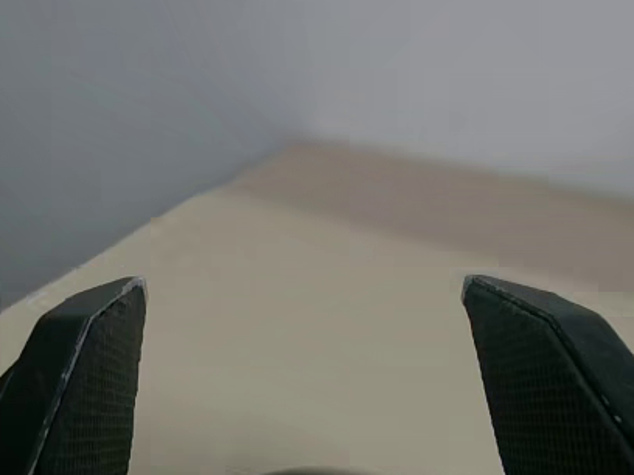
(1) Give me the range from the camera to the point at (605,326).
a. 12cm b. 17cm c. 8cm d. 5cm
Solution: c.
(2) Estimate the depth separation of the point at (493,399) relative to the point at (613,444). Roughly is fine.
Solution: 3cm
(3) depth of the point at (39,399)
a. 3cm b. 6cm c. 2cm d. 1cm
Solution: b.
(4) In this photo, does the point at (499,368) lie less than 20cm from the point the shot was taken from?
a. No b. Yes
Solution: b.
(5) Estimate the distance between the camera and the point at (557,422).
a. 2cm b. 1cm c. 4cm d. 8cm
Solution: d.
(6) distance camera the point at (2,402)
a. 3cm b. 12cm c. 24cm d. 6cm
Solution: d.
